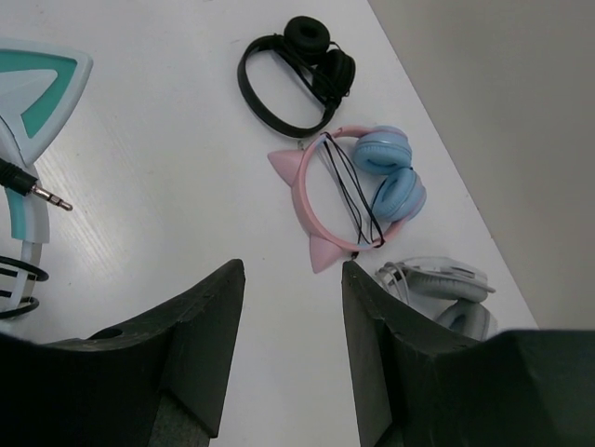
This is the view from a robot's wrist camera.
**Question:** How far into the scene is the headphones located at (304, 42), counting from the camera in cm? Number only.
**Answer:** 50.3

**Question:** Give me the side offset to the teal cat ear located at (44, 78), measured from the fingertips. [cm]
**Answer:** 9.7 left

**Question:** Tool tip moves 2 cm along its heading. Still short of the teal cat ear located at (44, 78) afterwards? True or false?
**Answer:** true

